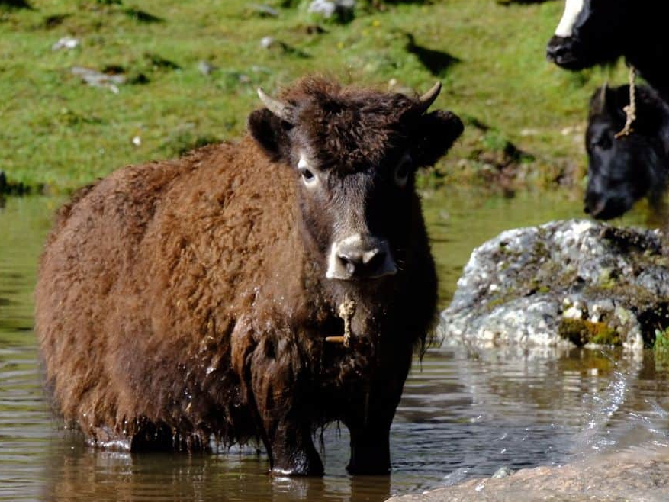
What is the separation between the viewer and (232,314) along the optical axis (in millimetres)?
6762

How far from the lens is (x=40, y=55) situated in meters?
27.9

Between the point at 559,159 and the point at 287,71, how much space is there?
531cm

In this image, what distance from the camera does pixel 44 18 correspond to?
2977 cm

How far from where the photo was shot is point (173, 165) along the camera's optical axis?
7.80 metres

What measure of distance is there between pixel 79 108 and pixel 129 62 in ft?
7.23

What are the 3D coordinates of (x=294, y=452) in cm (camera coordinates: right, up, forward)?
(-17, -89, 667)

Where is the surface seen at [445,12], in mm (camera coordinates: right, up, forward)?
(2440, 5261, 33463)

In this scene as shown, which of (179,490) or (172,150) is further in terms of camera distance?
(172,150)

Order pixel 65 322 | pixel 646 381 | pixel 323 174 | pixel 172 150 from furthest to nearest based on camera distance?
pixel 172 150
pixel 646 381
pixel 65 322
pixel 323 174

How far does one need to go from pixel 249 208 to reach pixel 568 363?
3.76 metres

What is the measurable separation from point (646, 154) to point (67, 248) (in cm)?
858

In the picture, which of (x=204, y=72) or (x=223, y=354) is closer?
(x=223, y=354)

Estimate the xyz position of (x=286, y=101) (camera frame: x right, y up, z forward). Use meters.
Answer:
(-0.22, 0.67, 6.77)

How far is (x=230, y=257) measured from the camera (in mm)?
6867

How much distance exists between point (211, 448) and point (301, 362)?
3.61 ft

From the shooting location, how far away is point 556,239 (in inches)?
443

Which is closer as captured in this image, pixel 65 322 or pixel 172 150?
pixel 65 322

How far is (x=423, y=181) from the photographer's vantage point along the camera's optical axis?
999 inches

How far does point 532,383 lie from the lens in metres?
9.31

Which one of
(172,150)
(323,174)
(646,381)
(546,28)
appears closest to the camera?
(323,174)

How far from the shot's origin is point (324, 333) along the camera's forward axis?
6571 millimetres

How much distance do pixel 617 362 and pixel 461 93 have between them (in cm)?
1922
